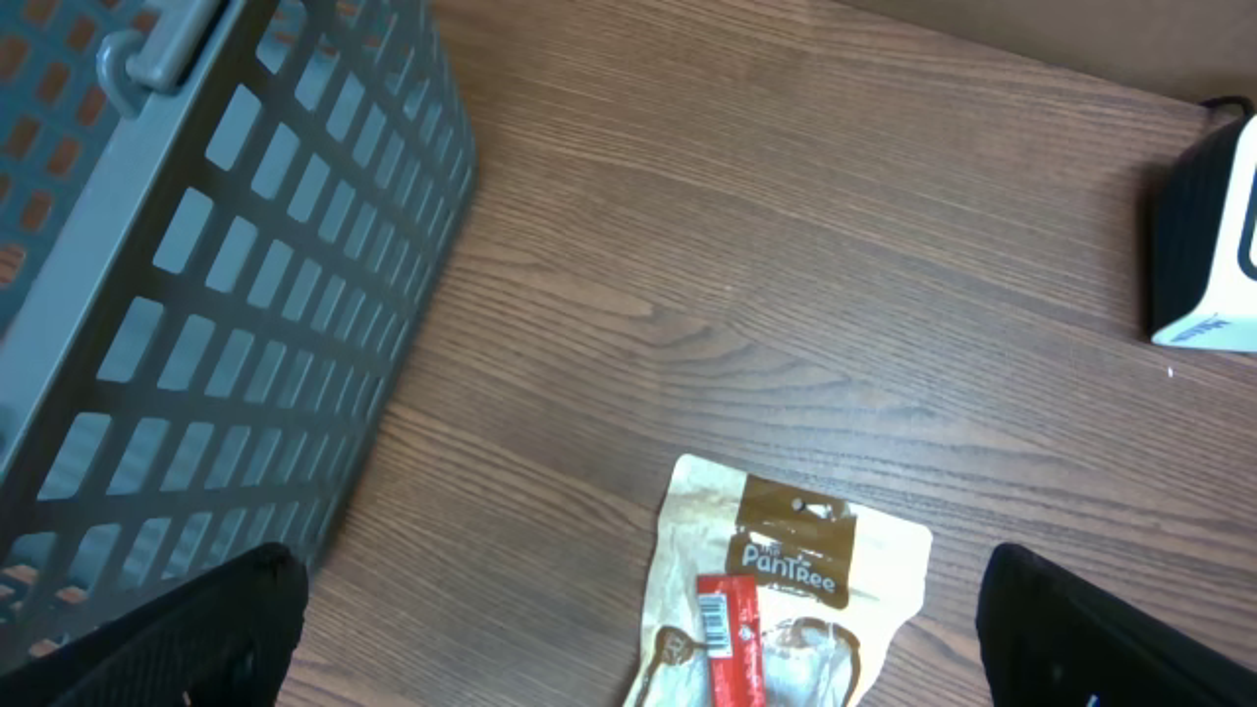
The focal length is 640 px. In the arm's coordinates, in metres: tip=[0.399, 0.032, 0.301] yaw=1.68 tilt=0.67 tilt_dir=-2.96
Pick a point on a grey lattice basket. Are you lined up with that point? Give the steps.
Grey lattice basket: at (207, 342)
Going straight down, the gripper lands at: (655, 512)
Offset right in the picture ~ -0.150 m
Offset up in the picture ~ 0.060 m
Picture right, in the arm's axes = (cos(yaw), sin(yaw)) = (cos(1.68), sin(1.68)) = (-0.109, 0.994)
Picture up, in the arm's axes = (-sin(yaw), cos(yaw)) = (-0.994, -0.109)
Move = offset right * picture right + offset up * picture up = -0.150 * (-0.109, 0.994) + 0.060 * (-0.994, -0.109) = (-0.043, -0.156) m
Goal = tip + move = (0.399, 0.032) + (-0.043, -0.156) = (0.356, -0.124) m
Length of the move = sqrt((-0.043)**2 + (-0.156)**2) = 0.162 m
Lined up (within 0.02 m)? 0.162 >= 0.02, so no
